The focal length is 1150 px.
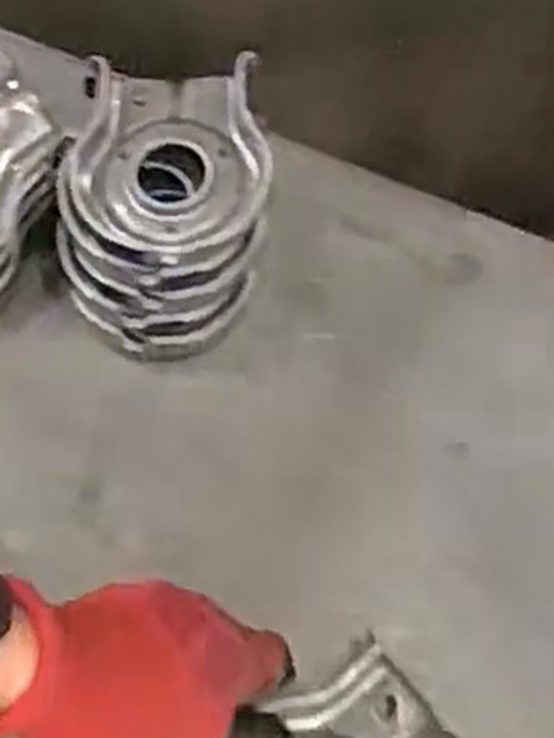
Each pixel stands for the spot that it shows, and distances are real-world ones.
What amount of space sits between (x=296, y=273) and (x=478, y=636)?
0.218m

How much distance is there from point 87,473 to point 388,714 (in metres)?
0.183

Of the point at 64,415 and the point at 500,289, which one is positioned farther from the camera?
the point at 500,289

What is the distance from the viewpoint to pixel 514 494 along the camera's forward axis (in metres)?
0.619

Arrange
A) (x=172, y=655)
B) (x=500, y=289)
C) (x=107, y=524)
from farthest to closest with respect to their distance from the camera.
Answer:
1. (x=500, y=289)
2. (x=107, y=524)
3. (x=172, y=655)

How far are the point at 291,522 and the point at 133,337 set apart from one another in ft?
0.422

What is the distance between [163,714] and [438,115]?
5.271 feet

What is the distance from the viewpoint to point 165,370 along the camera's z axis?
63.3 centimetres

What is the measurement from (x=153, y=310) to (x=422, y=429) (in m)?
0.157

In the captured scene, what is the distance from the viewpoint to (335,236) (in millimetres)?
747

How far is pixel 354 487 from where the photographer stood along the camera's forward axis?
612 mm

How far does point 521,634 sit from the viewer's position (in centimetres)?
58.2

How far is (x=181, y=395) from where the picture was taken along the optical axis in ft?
2.055

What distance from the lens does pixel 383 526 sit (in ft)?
1.977

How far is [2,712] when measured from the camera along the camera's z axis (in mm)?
406

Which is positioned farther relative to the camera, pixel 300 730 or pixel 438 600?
pixel 438 600

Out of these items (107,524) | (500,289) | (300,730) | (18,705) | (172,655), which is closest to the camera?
(18,705)

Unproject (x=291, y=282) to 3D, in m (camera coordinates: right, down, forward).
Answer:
(0.008, -0.050, 0.662)

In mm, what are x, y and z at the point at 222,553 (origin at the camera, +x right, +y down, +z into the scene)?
(-28, 89, 582)

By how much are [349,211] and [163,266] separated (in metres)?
0.205

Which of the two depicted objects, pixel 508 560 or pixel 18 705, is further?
pixel 508 560

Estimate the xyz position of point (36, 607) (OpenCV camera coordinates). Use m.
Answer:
(-0.088, 0.086, 0.426)

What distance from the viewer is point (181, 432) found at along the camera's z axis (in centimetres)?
61.3
